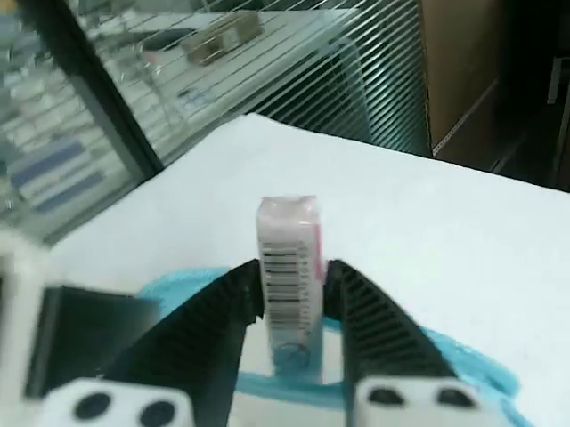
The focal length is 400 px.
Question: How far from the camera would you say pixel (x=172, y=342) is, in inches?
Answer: roughly 3.8 in

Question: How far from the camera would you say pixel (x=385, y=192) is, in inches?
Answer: roughly 16.8 in

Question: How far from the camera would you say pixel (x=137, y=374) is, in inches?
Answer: roughly 3.3 in

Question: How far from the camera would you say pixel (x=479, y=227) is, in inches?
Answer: roughly 14.4 in

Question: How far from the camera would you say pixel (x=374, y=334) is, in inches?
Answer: roughly 3.8 in

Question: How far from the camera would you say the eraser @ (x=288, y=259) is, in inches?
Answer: roughly 4.8 in

